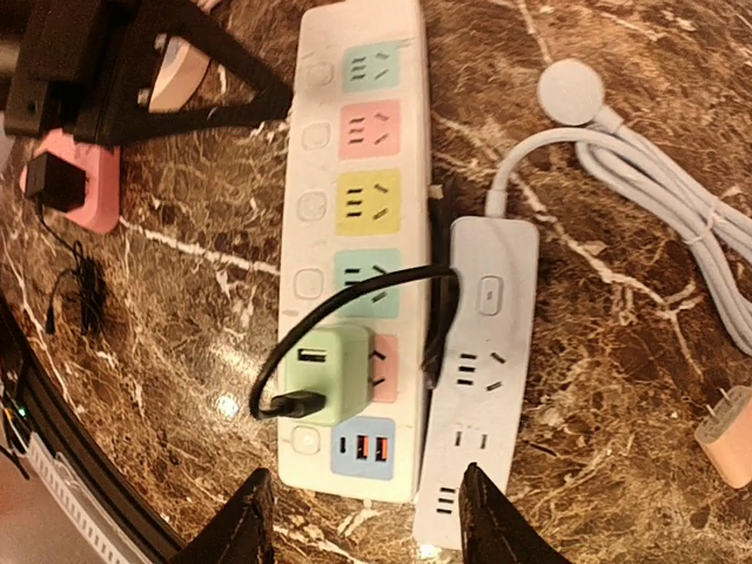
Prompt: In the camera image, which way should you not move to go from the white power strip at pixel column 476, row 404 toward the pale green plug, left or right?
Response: right

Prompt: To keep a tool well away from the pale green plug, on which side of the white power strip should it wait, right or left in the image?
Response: right

